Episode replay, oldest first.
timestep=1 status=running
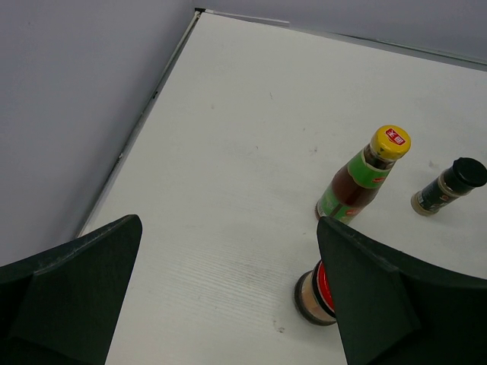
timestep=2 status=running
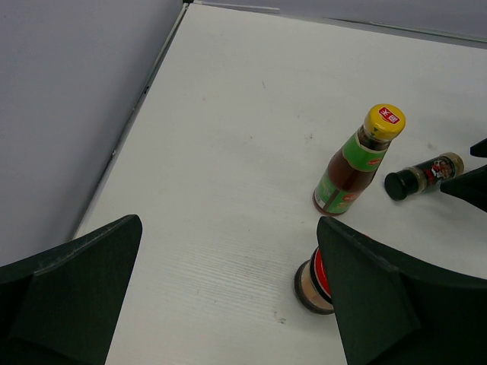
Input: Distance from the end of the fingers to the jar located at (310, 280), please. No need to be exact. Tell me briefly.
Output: My estimate: 158 mm.
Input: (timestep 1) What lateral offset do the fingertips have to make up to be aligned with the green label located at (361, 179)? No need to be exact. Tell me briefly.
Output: 129 mm to the right, roughly.
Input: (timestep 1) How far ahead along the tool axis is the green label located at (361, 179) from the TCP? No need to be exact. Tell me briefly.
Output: Roughly 117 mm ahead of the tips.
